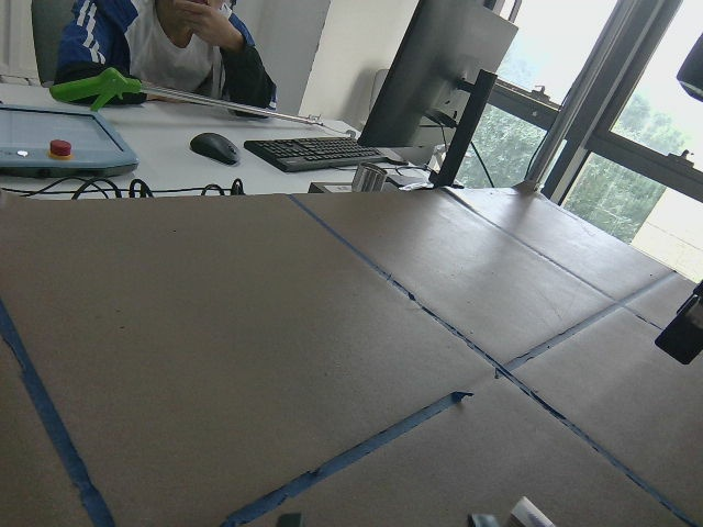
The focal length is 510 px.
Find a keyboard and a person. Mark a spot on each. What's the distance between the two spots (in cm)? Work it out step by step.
Keyboard: pixel (312, 153), depth ≈ 125.2 cm
Person: pixel (165, 43), depth ≈ 128.3 cm
Gap in the image plane ≈ 46.8 cm
Depth gap = 128.3 − 125.2 = 3.1 cm
Straight-line distance = √(gap in the image plane² + depth gap²) = √(46.8² + 3.1²) = 46.9 cm
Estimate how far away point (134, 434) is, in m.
0.333
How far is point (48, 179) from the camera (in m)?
0.764
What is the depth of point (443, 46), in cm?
101.4
